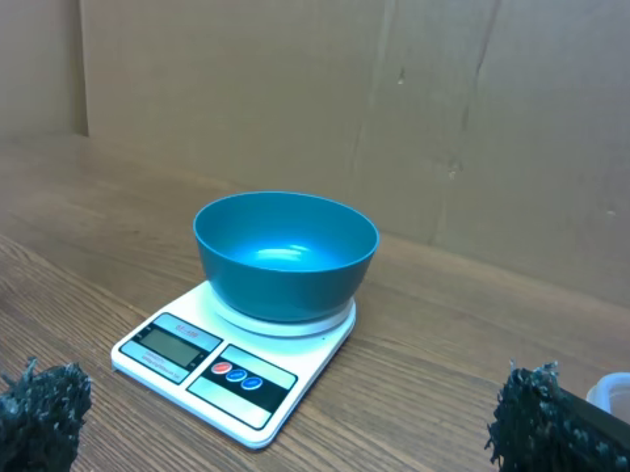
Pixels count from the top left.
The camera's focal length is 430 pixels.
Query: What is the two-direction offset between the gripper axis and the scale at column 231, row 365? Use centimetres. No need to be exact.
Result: The gripper should go 5 centimetres to the left and 16 centimetres down.
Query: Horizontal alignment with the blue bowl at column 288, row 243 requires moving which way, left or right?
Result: Should be left.
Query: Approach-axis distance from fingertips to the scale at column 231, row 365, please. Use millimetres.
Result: About 191 millimetres, forward only.
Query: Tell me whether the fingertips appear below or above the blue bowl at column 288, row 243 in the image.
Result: The fingertips appear below the blue bowl at column 288, row 243 in the image.
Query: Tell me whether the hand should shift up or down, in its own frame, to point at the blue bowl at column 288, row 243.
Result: Go down.
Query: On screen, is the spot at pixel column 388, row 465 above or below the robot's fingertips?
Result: In the 2D image, the spot at pixel column 388, row 465 is below the robot's fingertips.
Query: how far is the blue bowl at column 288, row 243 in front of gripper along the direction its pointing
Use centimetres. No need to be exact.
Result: About 35 centimetres, forward only.
